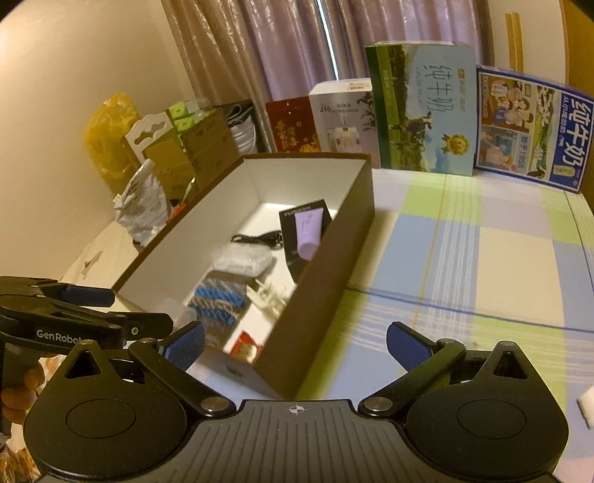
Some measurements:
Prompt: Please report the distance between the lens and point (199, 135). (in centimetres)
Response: Its depth is about 110.4 cm.

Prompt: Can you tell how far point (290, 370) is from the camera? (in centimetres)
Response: About 25.1 cm from the camera.

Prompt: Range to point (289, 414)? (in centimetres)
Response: Approximately 5.4 cm.

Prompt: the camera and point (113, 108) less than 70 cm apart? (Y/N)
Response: N

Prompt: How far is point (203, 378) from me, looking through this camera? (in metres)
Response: I'd say 0.313 m.

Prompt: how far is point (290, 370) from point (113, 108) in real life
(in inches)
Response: Around 61.7 in, point to point.

